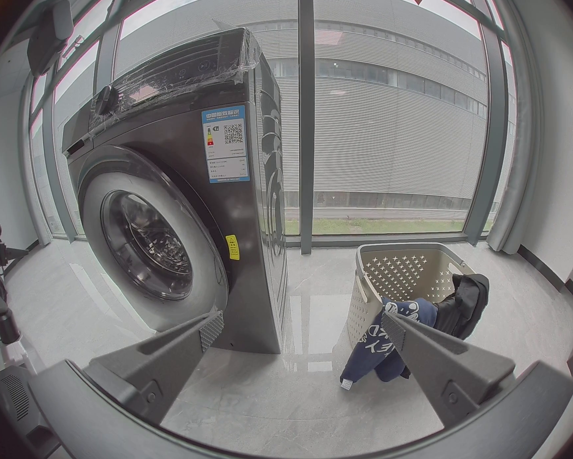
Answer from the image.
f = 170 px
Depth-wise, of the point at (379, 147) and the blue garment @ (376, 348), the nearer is the blue garment @ (376, 348).
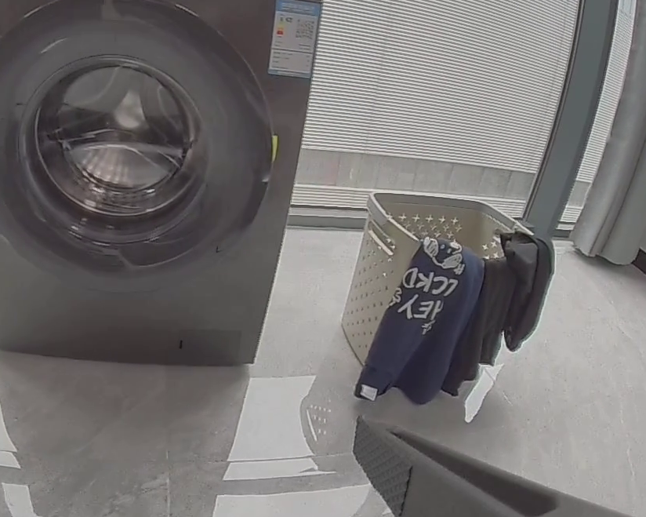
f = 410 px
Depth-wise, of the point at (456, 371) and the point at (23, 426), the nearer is the point at (23, 426).
